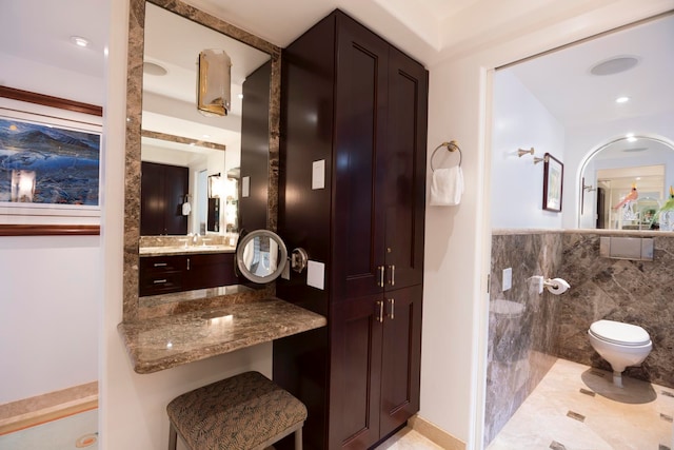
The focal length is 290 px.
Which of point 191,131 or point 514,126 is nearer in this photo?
point 191,131

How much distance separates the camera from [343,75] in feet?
4.58

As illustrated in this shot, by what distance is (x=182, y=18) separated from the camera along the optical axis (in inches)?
53.8

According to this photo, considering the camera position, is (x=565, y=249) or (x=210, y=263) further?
(x=565, y=249)

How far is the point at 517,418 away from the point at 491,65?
7.62 feet

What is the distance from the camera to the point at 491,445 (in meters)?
1.80

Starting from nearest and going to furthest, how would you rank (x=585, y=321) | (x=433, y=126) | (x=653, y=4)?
(x=653, y=4)
(x=433, y=126)
(x=585, y=321)

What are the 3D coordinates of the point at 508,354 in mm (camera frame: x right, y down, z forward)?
(1139, 862, 1947)

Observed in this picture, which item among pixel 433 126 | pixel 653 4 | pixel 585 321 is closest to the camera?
pixel 653 4

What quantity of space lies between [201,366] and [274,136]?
4.19 ft

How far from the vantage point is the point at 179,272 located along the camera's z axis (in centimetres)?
144

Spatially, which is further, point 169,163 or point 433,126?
point 433,126

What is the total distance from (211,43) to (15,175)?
1.75 metres

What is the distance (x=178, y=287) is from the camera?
56.3 inches

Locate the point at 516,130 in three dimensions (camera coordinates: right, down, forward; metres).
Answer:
(1.29, -0.68, 2.10)

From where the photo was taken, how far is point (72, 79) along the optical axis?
7.16 ft

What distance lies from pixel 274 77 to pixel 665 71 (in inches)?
108

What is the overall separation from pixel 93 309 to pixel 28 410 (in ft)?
2.28

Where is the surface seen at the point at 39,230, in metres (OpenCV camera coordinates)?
(-2.09, 0.04, 2.06)

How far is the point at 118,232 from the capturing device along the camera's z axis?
1.24m

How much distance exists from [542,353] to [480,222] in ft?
5.84

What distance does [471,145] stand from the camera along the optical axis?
1.67 meters

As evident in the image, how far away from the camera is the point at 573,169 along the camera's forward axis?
10.3 ft
